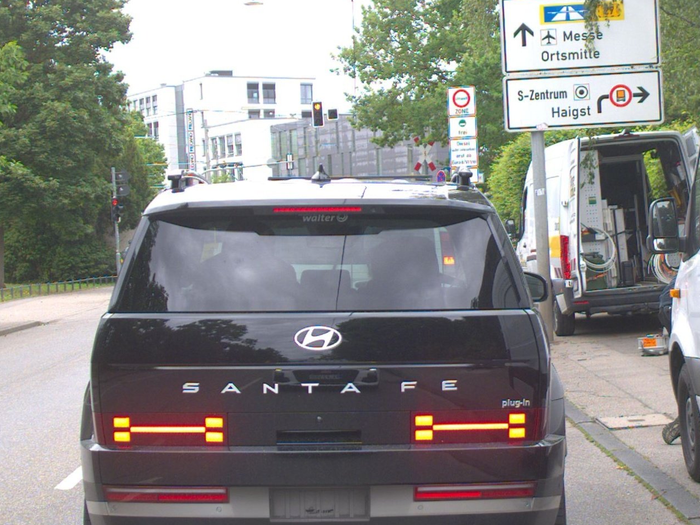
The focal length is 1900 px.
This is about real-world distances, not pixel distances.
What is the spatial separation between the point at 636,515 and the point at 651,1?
14.6 m

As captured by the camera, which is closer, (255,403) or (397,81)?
(255,403)

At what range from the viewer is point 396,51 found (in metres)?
63.3

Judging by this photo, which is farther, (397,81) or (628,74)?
(397,81)

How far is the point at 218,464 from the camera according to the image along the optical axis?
265 inches

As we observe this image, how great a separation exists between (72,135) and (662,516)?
51.5 meters

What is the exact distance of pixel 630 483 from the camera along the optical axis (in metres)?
11.4

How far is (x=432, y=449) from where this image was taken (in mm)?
6703

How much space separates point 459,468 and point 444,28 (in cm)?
5935

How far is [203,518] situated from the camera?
21.9 feet

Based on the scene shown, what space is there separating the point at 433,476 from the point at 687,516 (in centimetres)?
366

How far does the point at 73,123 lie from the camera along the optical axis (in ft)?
193

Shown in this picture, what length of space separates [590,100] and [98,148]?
38.3 metres

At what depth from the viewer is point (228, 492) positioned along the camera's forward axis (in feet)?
21.7

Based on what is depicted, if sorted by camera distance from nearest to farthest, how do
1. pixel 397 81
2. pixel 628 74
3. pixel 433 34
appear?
pixel 628 74 → pixel 397 81 → pixel 433 34

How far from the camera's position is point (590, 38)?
23.9 metres

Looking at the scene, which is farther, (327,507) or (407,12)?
(407,12)

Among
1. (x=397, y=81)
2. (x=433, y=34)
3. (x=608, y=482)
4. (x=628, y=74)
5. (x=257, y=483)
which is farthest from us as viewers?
(x=433, y=34)

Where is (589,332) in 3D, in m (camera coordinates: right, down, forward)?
(3.19, 0.93, 25.24)

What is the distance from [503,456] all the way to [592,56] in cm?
1774

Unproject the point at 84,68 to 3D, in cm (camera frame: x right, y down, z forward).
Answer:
(-834, -605, 5981)

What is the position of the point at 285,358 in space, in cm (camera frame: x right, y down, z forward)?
(-23, 34, 671)

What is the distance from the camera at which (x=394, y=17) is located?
2498 inches
